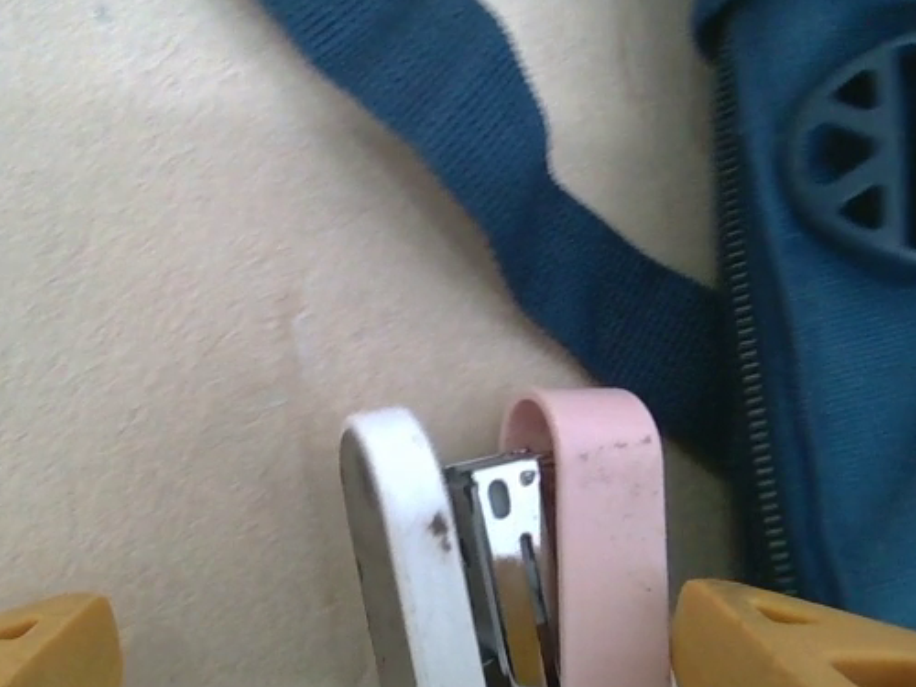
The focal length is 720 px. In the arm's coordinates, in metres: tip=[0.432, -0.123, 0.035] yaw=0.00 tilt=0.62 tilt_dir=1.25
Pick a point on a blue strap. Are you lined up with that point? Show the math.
Blue strap: pixel (482, 162)
Spot straight below the gripper: (388, 618)
Offset right in the picture ≈ 0.016 m
Offset up in the picture ≈ 0.067 m
Picture right, in the arm's axes = (cos(yaw), sin(yaw)) = (cos(0.00), sin(0.00)) = (1.000, 0.000)
Picture up, in the arm's axes = (-sin(yaw), cos(yaw)) = (0.000, 1.000)
Move = offset right × picture right + offset up × picture up = 0.016 × (1.000, 0.000) + 0.067 × (0.000, 1.000) = (0.016, 0.067) m
New position = tip + move = (0.432, -0.123) + (0.016, 0.067) = (0.448, -0.056) m
Length of the move = √(0.016² + 0.067²) = 0.069 m
Lined up (within 0.02 m)? 0.069 ≥ 0.02, so no
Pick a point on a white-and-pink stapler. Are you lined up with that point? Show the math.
White-and-pink stapler: pixel (510, 620)
Spot straight below the gripper: (388, 618)
Offset right in the picture ≈ 0.013 m
Offset up in the picture ≈ 0.001 m
Picture right, in the arm's axes = (cos(yaw), sin(yaw)) = (cos(0.00), sin(0.00)) = (1.000, 0.000)
Picture up, in the arm's axes = (-sin(yaw), cos(yaw)) = (0.000, 1.000)
Move = offset right × picture right + offset up × picture up = 0.013 × (1.000, 0.000) + 0.001 × (0.000, 1.000) = (0.013, 0.001) m
New position = tip + move = (0.432, -0.123) + (0.013, 0.001) = (0.445, -0.122) m
Length of the move = √(0.013² + 0.001²) = 0.013 m
Lined up (within 0.02 m)? 0.013 < 0.02, so yes
